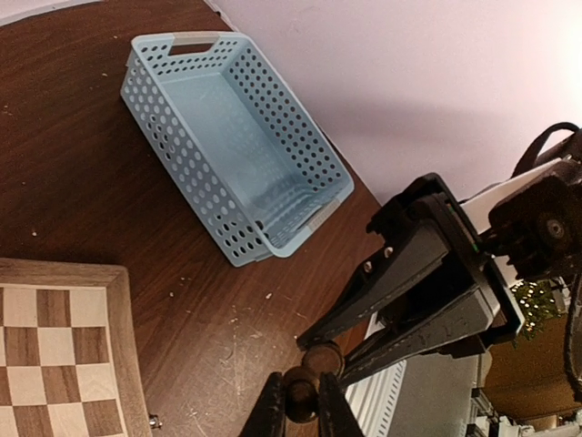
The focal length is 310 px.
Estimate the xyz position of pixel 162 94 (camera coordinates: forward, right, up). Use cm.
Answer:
(26.8, -13.8, 13.4)

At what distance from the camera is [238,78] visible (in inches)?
17.48

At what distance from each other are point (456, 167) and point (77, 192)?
0.663 metres

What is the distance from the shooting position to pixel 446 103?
0.523 meters

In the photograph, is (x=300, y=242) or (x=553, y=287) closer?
(x=300, y=242)

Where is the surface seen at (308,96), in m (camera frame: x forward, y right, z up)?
(0.633, 0.020, 0.289)

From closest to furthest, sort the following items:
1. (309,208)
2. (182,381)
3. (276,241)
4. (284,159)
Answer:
(182,381)
(276,241)
(309,208)
(284,159)

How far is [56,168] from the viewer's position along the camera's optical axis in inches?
9.44

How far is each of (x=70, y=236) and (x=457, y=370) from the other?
837 mm

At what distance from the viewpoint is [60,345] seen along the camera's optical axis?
178 millimetres

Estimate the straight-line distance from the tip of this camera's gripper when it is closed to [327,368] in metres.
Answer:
0.018

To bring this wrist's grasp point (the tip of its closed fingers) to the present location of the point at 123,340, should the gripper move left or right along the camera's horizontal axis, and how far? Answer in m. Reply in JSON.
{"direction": "left", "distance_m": 0.149}

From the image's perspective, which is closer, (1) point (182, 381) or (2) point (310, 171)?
(1) point (182, 381)

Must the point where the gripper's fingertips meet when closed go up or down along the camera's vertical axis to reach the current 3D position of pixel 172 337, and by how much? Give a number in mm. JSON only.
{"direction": "down", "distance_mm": 55}

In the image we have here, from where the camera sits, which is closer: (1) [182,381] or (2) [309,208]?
(1) [182,381]

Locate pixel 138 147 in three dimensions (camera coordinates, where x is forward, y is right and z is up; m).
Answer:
(0.315, -0.187, 0.093)

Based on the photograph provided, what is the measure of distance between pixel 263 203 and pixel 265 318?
0.155 m

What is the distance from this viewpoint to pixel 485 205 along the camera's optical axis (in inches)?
6.97

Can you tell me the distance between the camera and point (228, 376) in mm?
293

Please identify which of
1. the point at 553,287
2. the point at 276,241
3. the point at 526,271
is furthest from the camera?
the point at 553,287

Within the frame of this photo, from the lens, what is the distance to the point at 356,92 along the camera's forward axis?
0.587 metres

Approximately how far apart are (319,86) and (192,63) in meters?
0.314

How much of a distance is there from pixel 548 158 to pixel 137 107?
39.1cm

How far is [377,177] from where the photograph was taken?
687 millimetres

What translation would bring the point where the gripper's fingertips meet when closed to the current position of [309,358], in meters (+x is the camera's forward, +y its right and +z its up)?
(0.017, 0.003, 0.003)

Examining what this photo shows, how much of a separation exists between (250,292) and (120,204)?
17.9 centimetres

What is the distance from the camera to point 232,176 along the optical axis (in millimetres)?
397
